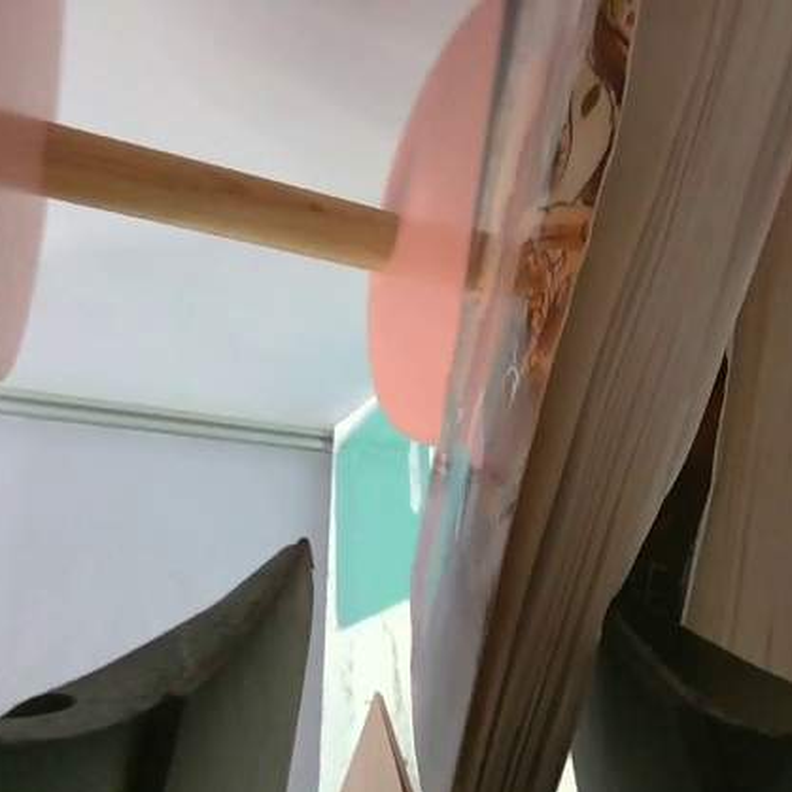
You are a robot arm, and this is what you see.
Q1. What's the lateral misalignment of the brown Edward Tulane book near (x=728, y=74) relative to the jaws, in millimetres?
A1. right 39

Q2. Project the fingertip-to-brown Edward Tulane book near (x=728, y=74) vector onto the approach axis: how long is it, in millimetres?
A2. 15

